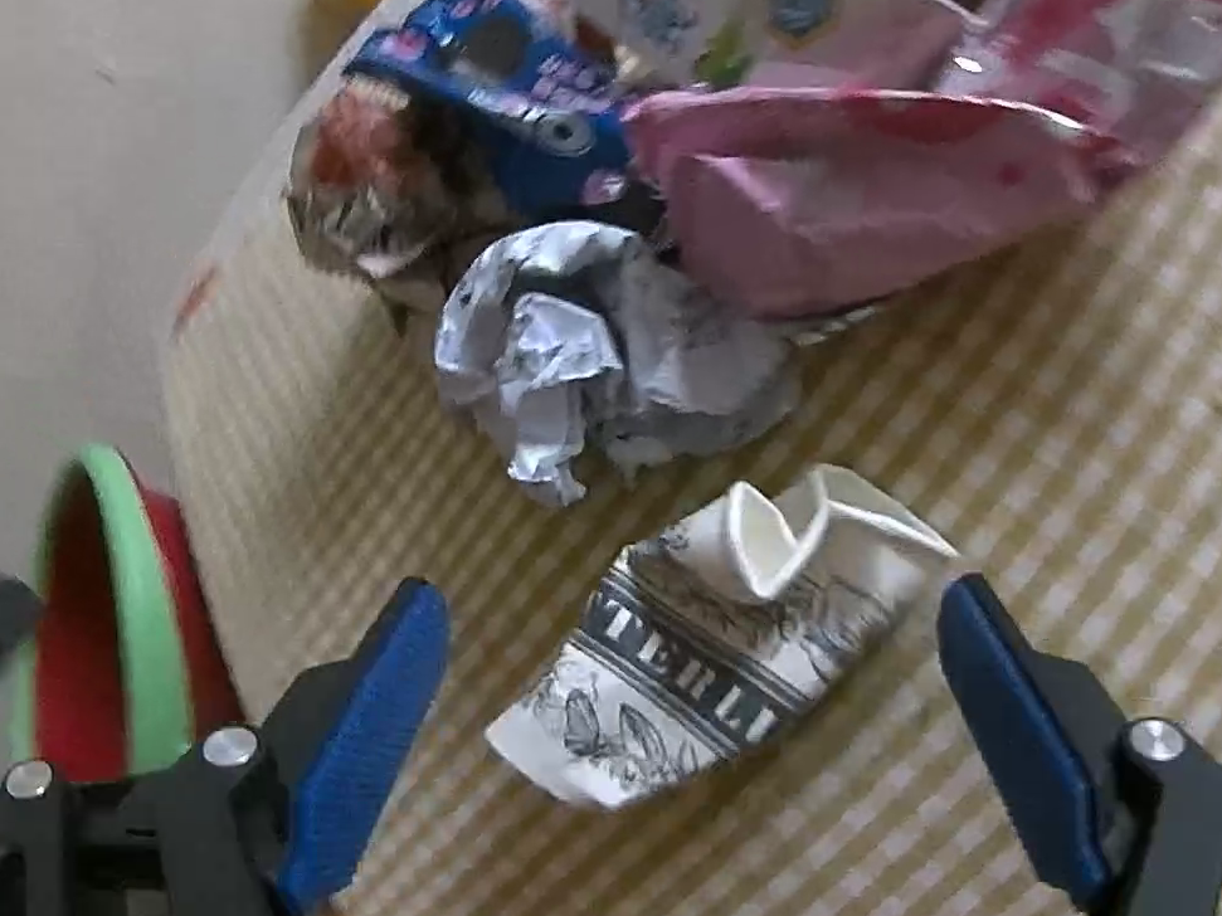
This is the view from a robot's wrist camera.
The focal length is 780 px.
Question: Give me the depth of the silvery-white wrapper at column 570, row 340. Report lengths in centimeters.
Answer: 15.9 centimeters.

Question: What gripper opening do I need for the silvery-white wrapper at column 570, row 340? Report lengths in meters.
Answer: 0.068 meters.

